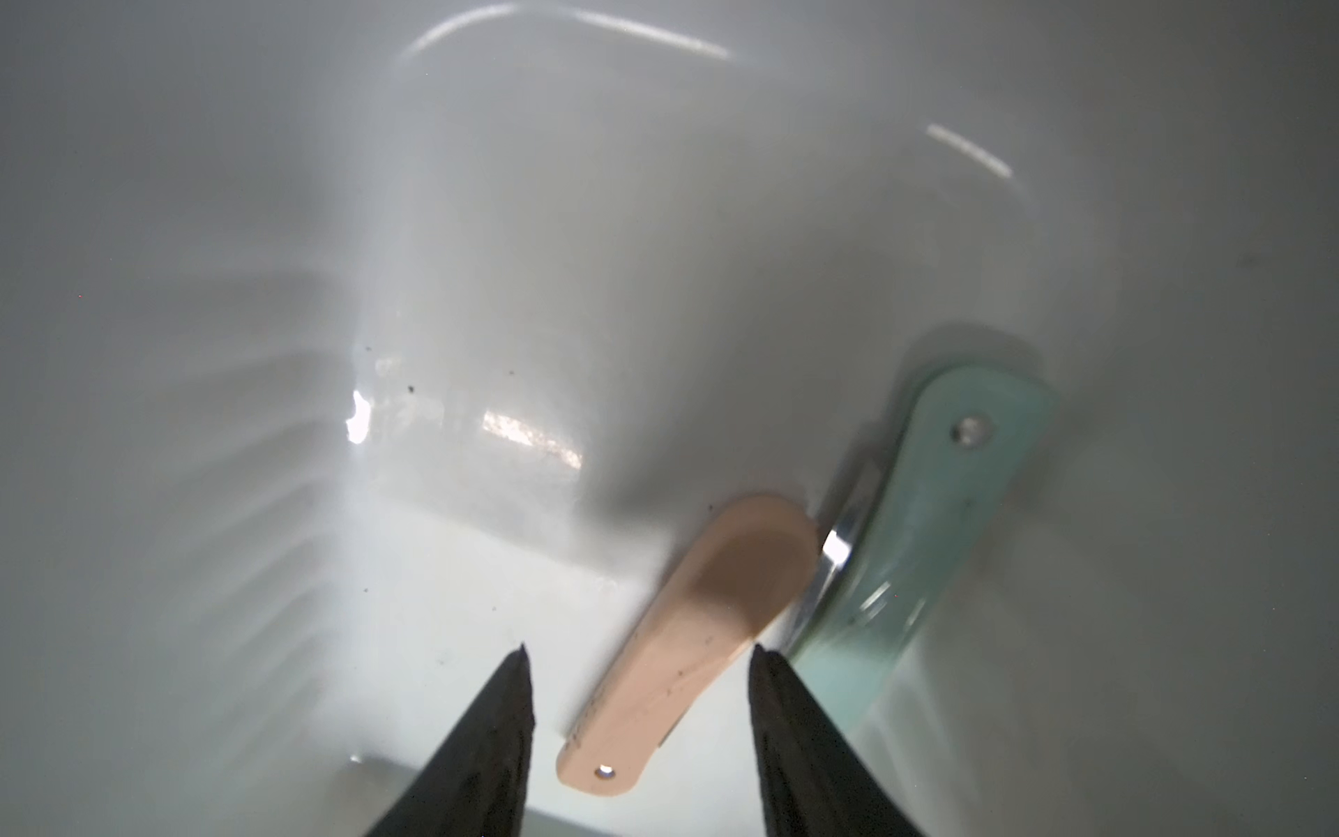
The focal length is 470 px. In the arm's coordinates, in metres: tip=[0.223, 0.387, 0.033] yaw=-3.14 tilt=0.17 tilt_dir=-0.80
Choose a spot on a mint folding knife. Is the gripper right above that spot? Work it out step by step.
Mint folding knife: pixel (934, 521)
Going straight down, the gripper lands at: (660, 631)
Error right in the picture ≈ 0.052 m
Error up in the picture ≈ 0.032 m
Picture right, in the arm's axes = (cos(yaw), sin(yaw)) = (cos(-3.14), sin(-3.14)) = (-1.000, -0.002)
Picture up, in the arm's axes = (-sin(yaw), cos(yaw)) = (0.002, -1.000)
Move = error right × picture right + error up × picture up = 0.052 × (-1.000, -0.002) + 0.032 × (0.002, -1.000) = (-0.052, -0.032) m
Target = tip + move = (0.223, 0.387) + (-0.052, -0.032) = (0.171, 0.355) m
Length of the move = √((-0.052)² + (-0.032)²) = 0.061 m
Lined up (within 0.02 m)? 0.061 ≥ 0.02, so no
